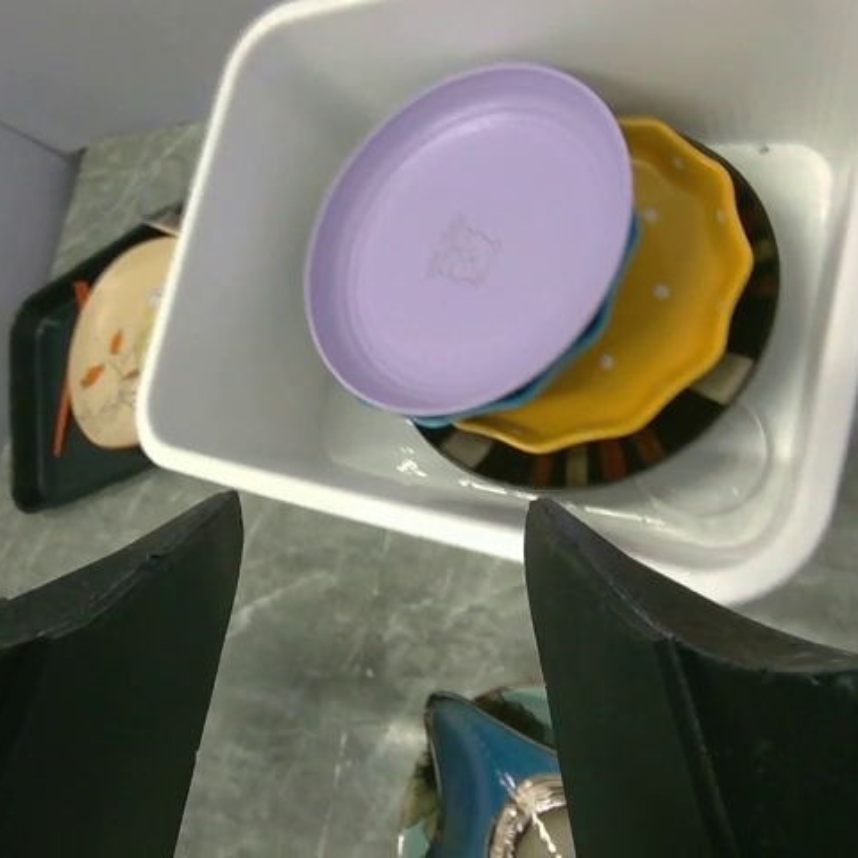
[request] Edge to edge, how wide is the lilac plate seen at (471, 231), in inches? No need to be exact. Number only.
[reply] 8
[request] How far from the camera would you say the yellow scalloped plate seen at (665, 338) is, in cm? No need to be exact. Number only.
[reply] 36
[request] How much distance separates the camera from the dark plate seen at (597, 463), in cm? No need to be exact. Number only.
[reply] 37
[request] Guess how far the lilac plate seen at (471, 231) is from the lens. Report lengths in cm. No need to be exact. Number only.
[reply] 39
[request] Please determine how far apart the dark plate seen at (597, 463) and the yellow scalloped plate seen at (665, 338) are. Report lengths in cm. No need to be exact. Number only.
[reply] 7
